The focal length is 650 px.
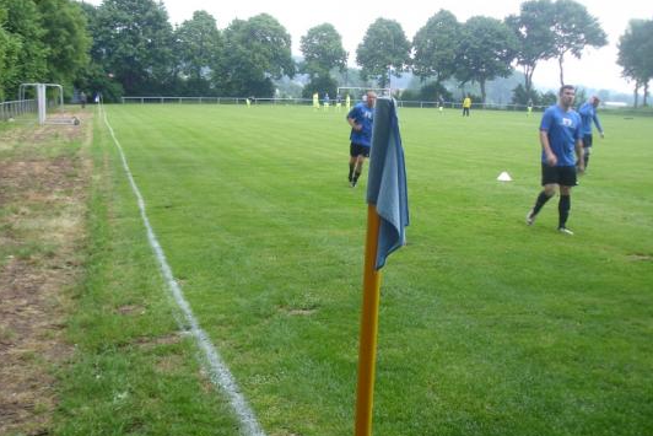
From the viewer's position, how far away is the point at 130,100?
252 feet

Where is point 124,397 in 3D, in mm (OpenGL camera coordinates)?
(-1384, -1228, -4455)

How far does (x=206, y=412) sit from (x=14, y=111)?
39.6 m

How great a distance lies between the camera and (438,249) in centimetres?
871

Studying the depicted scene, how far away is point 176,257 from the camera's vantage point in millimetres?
8096

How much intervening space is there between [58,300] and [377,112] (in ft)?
16.1

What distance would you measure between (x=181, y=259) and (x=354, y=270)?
84.2 inches

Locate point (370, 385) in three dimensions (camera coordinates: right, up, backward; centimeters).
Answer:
(20, -77, -300)

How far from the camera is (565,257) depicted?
8451 millimetres

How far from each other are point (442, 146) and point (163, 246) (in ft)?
57.1

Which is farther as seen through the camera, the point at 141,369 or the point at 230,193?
the point at 230,193

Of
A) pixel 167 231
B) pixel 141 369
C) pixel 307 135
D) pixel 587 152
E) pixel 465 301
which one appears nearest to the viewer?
pixel 141 369

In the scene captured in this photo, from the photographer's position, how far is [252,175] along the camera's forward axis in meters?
15.8

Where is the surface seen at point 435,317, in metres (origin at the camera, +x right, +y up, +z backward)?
(1.02, -0.93, -6.09)

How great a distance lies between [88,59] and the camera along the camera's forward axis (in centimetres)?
6630

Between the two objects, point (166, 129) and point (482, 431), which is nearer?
point (482, 431)

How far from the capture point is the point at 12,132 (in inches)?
1130

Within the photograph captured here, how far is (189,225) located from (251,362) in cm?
530

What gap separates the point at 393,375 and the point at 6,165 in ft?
51.9

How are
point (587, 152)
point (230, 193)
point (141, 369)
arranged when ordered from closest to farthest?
1. point (141, 369)
2. point (230, 193)
3. point (587, 152)

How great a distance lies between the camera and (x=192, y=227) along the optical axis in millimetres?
9844

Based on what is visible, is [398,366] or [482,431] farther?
[398,366]

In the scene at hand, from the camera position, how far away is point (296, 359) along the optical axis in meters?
5.10
